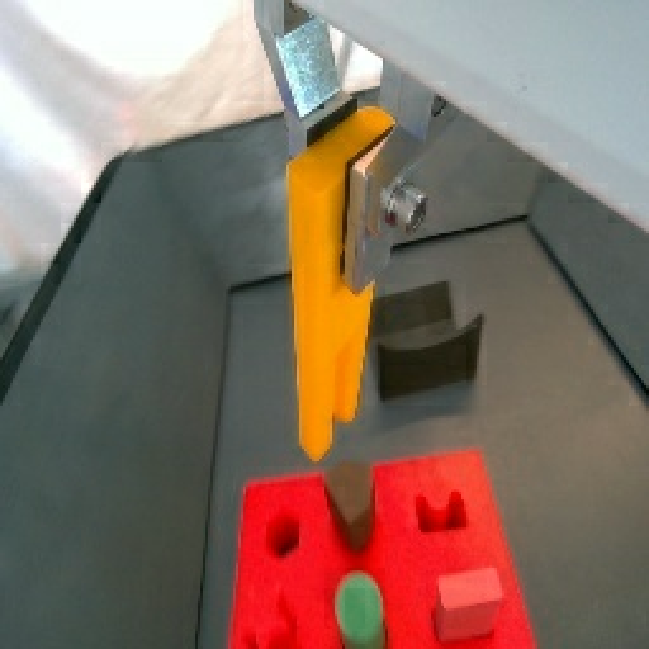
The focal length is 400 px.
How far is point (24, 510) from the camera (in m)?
0.318
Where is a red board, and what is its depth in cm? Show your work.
Pixel: (437, 518)
Edges: (239, 550), (508, 550)
Apparent size = 508 − 239 = 269 px
True size ≈ 22.9 cm
Distance from the camera = focal length × true size / apparent size = 400 × 22.9 / 269 = 34.1 cm
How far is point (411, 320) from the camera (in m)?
0.539
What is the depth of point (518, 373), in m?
0.479
